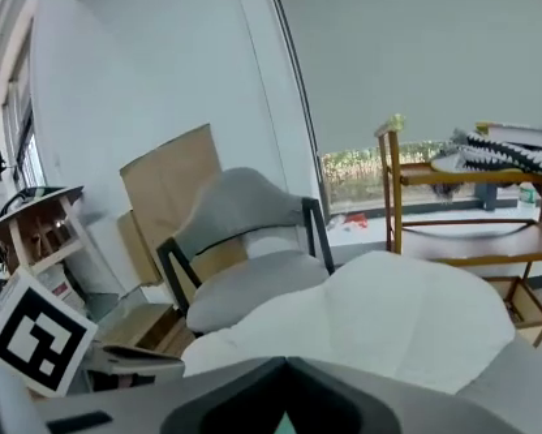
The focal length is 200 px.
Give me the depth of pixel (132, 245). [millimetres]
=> 1166 millimetres
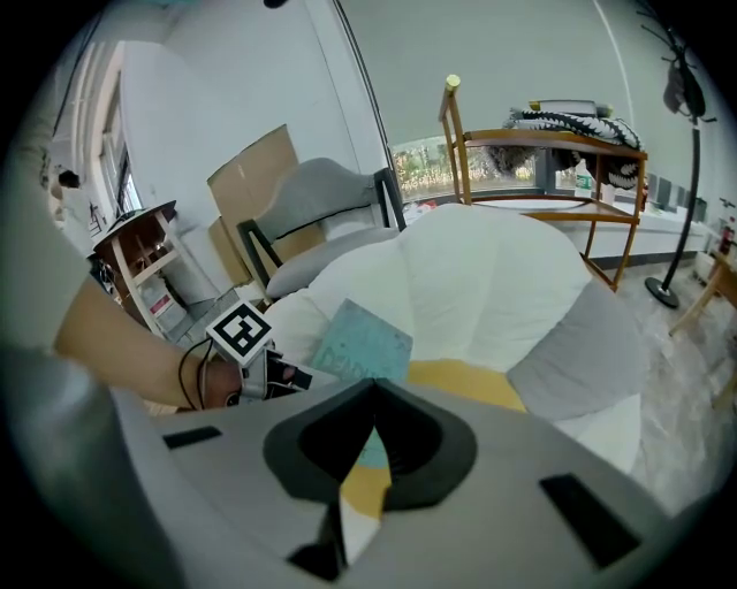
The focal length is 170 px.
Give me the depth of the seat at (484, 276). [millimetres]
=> 345 millimetres
